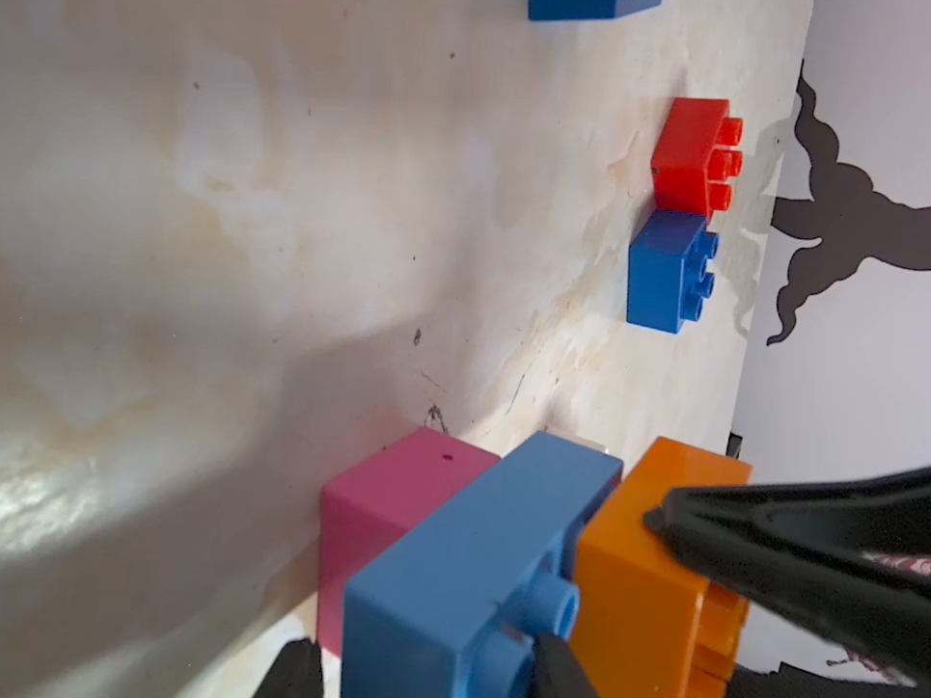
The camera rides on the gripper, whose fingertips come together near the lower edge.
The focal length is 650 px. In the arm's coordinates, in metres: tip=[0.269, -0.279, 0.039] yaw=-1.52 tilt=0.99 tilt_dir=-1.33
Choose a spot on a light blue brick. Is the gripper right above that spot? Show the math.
Light blue brick: pixel (444, 636)
Where the gripper would land: (414, 679)
Gap right in the image ≈ -0.006 m, after correcting for the viewing angle (in raw pixels, the point is right of the landing spot)
Gap up in the image ≈ 0.017 m
Image right, in the arm's axes = (cos(yaw), sin(yaw)) = (cos(-1.52), sin(-1.52)) = (0.051, -0.999)
Image up, in the arm's axes = (-sin(yaw), cos(yaw)) = (0.999, 0.051)
Move = gap right × image right + gap up × image up = -0.006 × (0.051, -0.999) + 0.017 × (0.999, 0.051) = (0.017, 0.007) m
Goal = tip + move = (0.269, -0.279) + (0.017, 0.007) = (0.286, -0.272) m
Length of the move = √(0.017² + 0.007²) = 0.018 m
Lined up (within 0.02 m)? 0.018 < 0.02, so yes
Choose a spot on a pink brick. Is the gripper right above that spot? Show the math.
Pink brick: pixel (386, 506)
Where the gripper would land: (414, 679)
Gap right in the image ≈ 0.013 m, after correcting for the viewing angle (in raw pixels, the point is left of the landing spot)
Gap up in the image ≈ 0.015 m
Image right, in the arm's axes = (cos(yaw), sin(yaw)) = (cos(-1.52), sin(-1.52)) = (0.051, -0.999)
Image up, in the arm's axes = (-sin(yaw), cos(yaw)) = (0.999, 0.051)
Move = gap right × image right + gap up × image up = 0.013 × (0.051, -0.999) + 0.015 × (0.999, 0.051) = (0.016, -0.012) m
Goal = tip + move = (0.269, -0.279) + (0.016, -0.012) = (0.285, -0.291) m
Length of the move = √(0.016² + (-0.012)²) = 0.02000 m
Lined up (within 0.02 m)? 0.02000 ≥ 0.02, so no
